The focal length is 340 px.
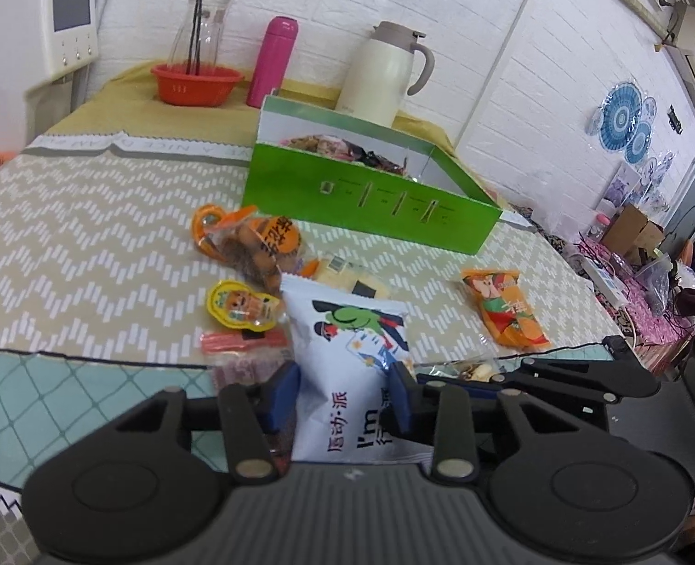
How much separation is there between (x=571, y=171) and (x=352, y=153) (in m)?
1.059

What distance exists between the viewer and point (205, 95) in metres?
0.489

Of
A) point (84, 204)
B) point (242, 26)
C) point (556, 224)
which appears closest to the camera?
point (84, 204)

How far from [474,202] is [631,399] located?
0.260m

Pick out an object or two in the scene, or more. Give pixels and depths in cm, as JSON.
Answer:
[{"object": "orange-red packet", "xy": [507, 311], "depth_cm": 28.6}, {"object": "green box", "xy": [369, 199], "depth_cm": 31.8}, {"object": "white thermos jug", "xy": [385, 72], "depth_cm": 59.0}, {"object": "pink bottle", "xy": [271, 62], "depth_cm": 54.8}, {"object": "yellow jelly cup", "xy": [240, 303], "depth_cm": 19.7}, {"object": "red basket", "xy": [196, 82], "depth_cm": 45.8}]

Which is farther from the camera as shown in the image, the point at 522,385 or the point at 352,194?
the point at 352,194

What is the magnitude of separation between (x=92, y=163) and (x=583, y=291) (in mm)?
702

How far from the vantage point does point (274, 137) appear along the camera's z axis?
0.450 m

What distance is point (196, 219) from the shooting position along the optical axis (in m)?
0.234

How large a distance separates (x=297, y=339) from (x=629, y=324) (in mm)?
945

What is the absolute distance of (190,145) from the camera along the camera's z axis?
0.378 m

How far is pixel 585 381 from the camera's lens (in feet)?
0.481

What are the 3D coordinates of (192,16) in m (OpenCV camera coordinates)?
(-0.267, -0.450, 0.404)

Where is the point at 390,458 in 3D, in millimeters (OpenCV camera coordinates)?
(19, 80, 141)

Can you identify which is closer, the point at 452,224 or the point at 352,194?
the point at 352,194

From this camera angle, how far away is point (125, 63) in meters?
0.505

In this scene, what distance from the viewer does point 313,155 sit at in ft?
0.910

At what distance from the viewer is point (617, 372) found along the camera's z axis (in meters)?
0.146
